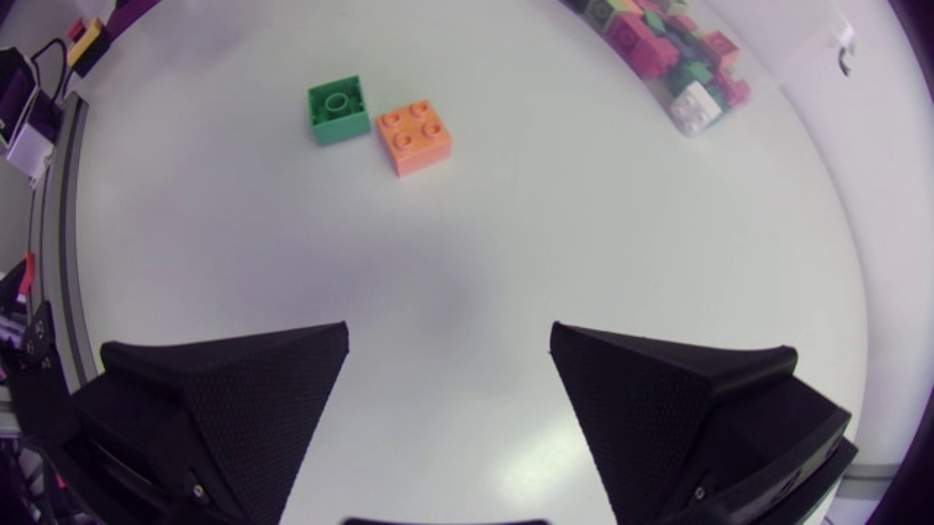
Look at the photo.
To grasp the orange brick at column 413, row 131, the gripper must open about 3.3 centimeters.
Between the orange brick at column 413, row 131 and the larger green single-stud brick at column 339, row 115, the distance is 4.6 centimeters.
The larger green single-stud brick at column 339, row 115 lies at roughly 17.1 centimeters from the camera.
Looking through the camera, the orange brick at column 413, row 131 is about 16.7 centimeters away.
